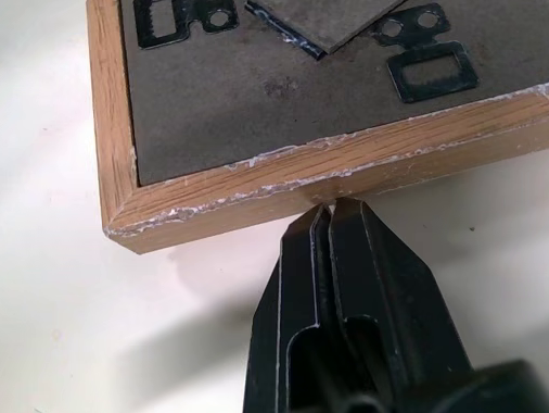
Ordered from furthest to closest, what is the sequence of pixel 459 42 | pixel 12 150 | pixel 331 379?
pixel 12 150 → pixel 459 42 → pixel 331 379

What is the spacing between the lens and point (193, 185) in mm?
95

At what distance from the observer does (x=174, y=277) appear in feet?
0.40

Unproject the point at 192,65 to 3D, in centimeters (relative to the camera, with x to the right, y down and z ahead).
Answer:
(-2.1, -3.6, 10.8)

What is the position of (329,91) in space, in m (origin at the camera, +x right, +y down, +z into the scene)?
(0.013, -0.027, 0.100)

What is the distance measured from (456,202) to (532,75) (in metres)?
0.04

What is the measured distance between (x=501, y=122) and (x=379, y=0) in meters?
0.04

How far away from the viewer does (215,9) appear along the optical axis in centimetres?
11.4

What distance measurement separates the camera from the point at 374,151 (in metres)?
0.09

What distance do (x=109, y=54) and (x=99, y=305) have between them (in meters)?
0.07

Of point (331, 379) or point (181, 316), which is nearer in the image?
point (331, 379)

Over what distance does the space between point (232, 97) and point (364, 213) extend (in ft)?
0.14

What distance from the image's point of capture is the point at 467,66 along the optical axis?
0.315 feet

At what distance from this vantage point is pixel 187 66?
10.9cm

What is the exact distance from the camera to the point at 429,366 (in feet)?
0.18

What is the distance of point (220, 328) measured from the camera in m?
0.12

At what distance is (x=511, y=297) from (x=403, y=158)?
45 mm

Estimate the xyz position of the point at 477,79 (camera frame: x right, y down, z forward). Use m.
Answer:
(0.046, -0.029, 0.094)

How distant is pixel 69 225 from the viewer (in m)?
0.13

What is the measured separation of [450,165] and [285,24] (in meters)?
0.05

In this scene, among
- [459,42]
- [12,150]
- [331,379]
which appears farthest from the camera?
[12,150]

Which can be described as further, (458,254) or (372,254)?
(458,254)

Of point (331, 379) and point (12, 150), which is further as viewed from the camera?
point (12, 150)
